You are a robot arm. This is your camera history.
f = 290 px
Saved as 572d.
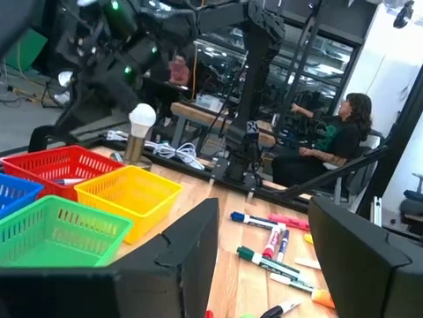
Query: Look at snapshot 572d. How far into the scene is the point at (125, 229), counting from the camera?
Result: Estimated at 0.362 m.
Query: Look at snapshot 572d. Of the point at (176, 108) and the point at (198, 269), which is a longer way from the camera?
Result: The point at (176, 108) is the farther one.
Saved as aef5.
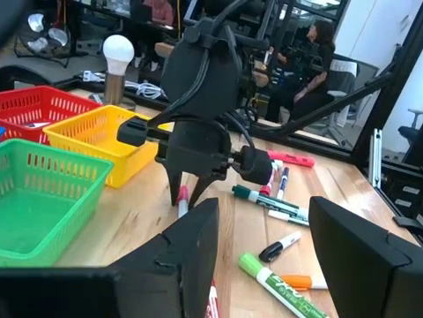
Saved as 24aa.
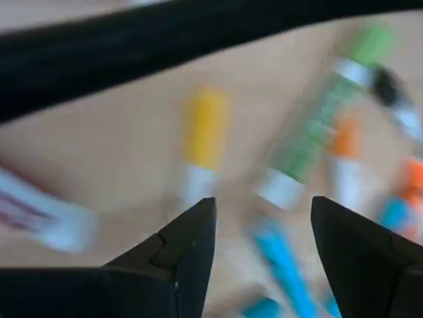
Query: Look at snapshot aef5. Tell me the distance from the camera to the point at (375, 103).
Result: About 0.656 m from the camera.
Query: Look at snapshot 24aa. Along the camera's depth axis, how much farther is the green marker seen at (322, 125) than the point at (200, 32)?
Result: Looks like 0.026 m.
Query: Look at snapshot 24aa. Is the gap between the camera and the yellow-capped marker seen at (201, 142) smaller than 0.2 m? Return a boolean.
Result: True
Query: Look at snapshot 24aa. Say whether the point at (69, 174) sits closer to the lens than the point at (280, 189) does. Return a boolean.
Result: True
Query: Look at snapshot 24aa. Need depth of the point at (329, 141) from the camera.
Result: It's about 0.186 m away.
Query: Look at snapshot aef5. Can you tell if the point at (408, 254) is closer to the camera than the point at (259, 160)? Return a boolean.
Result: True
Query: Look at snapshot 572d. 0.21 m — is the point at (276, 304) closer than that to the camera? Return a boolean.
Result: False
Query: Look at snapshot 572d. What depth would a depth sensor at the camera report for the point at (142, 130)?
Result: 0.681 m.
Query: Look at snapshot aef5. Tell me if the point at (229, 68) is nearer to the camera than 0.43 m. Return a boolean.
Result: True
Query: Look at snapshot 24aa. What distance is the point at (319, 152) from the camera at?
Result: Estimated at 0.186 m.
